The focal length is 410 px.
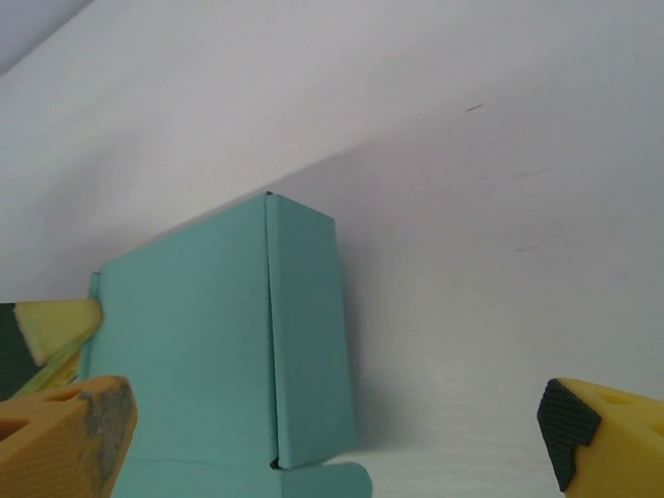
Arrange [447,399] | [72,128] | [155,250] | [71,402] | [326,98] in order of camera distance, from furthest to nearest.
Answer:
[72,128] → [326,98] → [155,250] → [447,399] → [71,402]

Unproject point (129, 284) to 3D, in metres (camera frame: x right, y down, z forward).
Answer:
(-0.114, 0.020, 0.223)

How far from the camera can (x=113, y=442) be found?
0.087 meters

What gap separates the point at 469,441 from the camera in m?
0.158

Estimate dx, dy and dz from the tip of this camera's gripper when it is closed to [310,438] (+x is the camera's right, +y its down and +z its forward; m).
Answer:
(-0.009, 0.032, 0.049)

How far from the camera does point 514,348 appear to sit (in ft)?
0.521

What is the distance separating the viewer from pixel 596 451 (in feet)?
0.247

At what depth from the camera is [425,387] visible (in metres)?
0.171

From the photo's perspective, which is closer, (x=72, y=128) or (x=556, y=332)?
(x=556, y=332)

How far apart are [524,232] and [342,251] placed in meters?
0.085

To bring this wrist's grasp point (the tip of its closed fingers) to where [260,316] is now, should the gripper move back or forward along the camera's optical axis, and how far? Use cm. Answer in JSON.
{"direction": "forward", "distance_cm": 6.1}

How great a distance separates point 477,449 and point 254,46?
0.913 feet

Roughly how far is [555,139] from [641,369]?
9.5cm

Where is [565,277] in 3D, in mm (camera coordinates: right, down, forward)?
(90, 11, 156)

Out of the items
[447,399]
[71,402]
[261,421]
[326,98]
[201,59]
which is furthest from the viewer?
[201,59]

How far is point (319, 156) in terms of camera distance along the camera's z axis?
0.231m

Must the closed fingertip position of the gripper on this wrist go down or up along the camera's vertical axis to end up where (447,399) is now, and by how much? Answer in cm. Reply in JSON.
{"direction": "down", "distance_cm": 2.7}

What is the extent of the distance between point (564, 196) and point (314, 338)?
0.116m

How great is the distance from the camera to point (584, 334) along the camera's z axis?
14.9cm

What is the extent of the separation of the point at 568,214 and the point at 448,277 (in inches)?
2.11

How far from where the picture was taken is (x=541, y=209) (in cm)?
16.7

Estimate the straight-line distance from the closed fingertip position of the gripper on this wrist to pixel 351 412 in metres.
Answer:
0.075

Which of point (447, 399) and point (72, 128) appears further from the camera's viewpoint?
point (72, 128)

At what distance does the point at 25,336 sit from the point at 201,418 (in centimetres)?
11.8

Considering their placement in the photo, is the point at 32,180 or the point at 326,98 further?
the point at 32,180

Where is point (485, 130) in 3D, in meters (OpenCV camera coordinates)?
(0.070, -0.055, 0.187)

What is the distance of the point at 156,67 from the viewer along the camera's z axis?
1.119 feet
